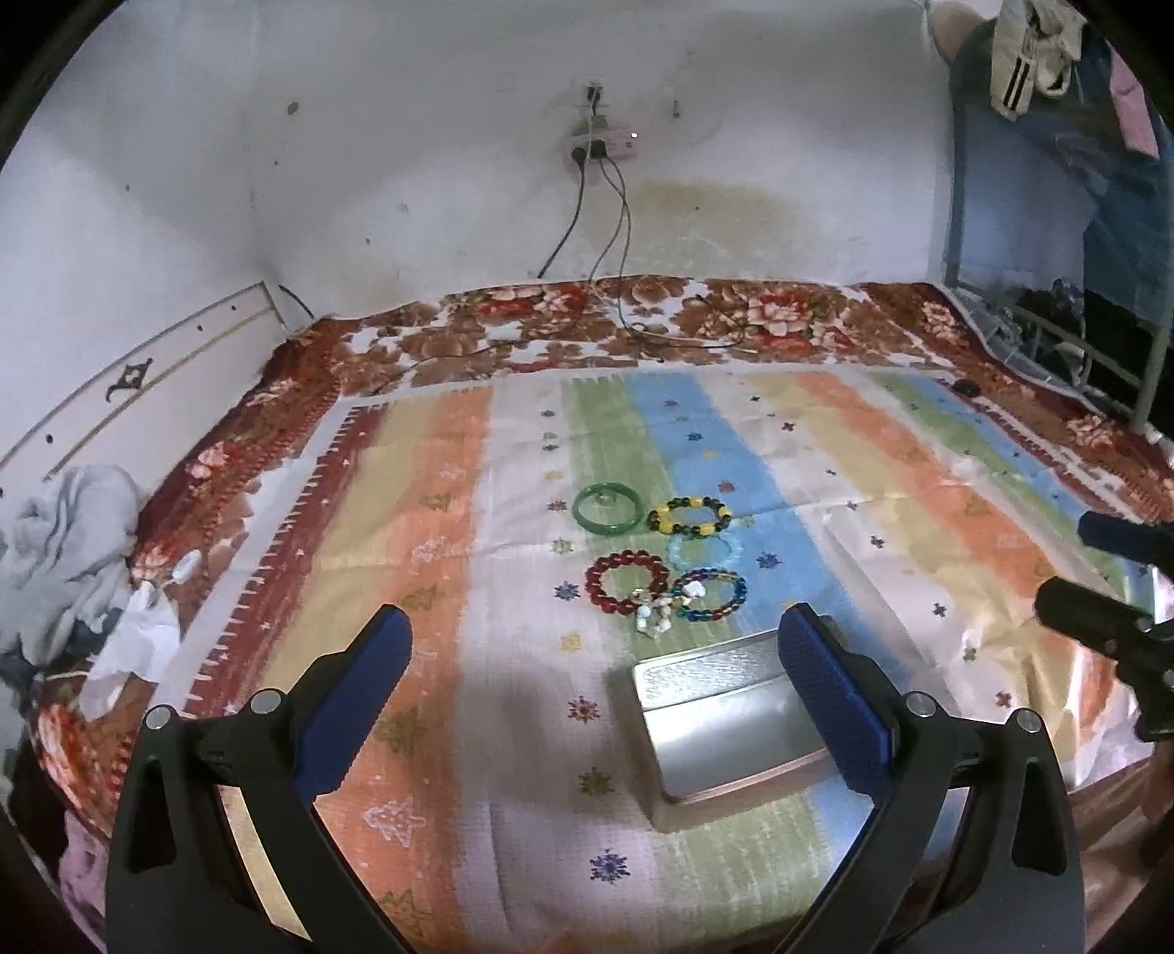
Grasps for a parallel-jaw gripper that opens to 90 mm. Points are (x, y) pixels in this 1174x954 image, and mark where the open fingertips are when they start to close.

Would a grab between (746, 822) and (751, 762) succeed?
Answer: Yes

